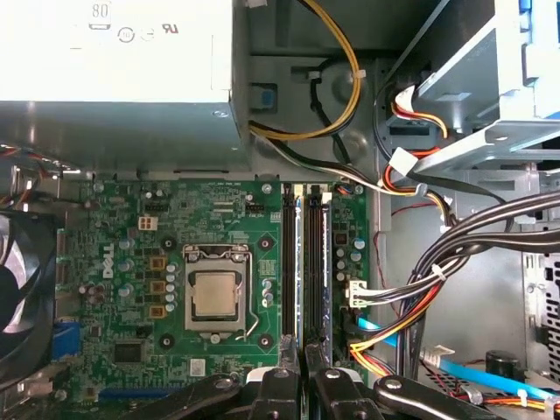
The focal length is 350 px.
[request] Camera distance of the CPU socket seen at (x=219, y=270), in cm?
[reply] 26.5 cm from the camera.
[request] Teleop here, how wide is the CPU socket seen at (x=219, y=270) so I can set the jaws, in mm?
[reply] Approximately 46 mm.
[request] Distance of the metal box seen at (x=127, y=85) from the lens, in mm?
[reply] About 133 mm.
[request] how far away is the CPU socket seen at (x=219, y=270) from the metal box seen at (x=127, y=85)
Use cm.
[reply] Roughly 16.1 cm in a straight line.
